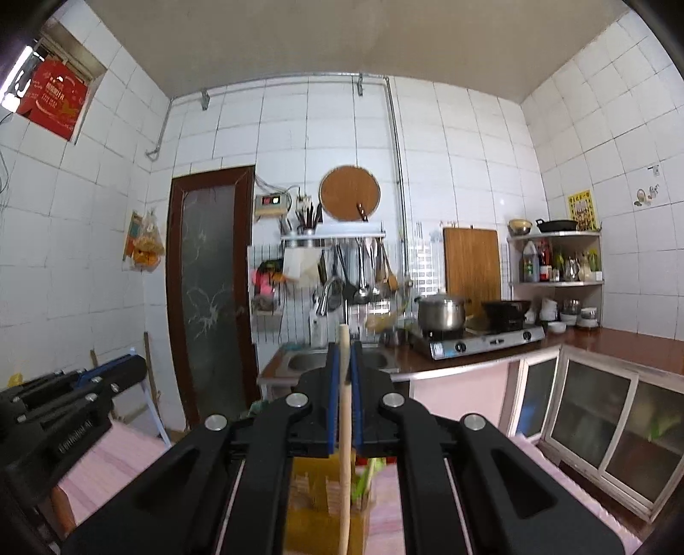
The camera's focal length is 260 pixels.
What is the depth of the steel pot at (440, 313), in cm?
121.8
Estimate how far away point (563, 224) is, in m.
1.239
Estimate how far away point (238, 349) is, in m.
1.555
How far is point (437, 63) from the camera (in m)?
1.375
